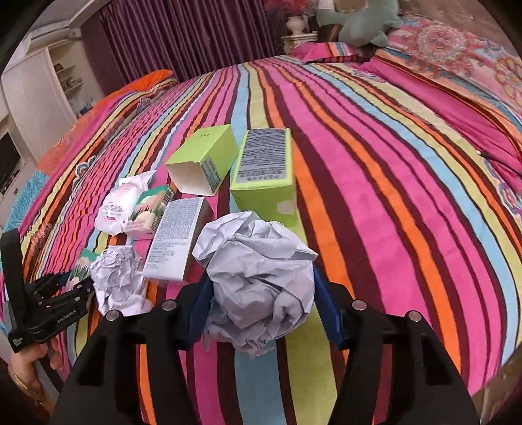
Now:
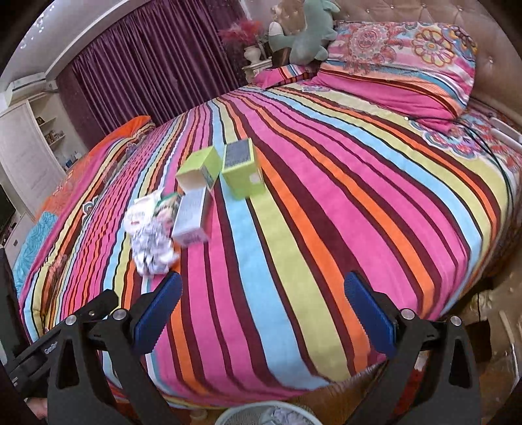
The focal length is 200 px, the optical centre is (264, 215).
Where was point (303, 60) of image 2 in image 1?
[357, 41]
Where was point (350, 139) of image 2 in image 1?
[423, 166]
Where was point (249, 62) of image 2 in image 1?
[290, 32]
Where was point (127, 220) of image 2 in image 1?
[103, 211]
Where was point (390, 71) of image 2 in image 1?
[465, 86]
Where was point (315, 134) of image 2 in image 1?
[377, 141]
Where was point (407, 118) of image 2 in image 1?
[479, 153]
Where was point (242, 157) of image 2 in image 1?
[271, 166]
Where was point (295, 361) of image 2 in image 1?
out of view
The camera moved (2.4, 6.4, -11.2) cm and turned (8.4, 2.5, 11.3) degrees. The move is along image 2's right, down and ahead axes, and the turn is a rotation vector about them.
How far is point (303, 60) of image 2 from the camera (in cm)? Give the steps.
Same point in image 1: (357, 41)
Lens distortion: too large to triangulate
Estimated depth: about 74.8 cm
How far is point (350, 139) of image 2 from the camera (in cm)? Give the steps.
Same point in image 1: (423, 166)
Lens distortion: too large to triangulate
Estimated depth: about 31.9 cm
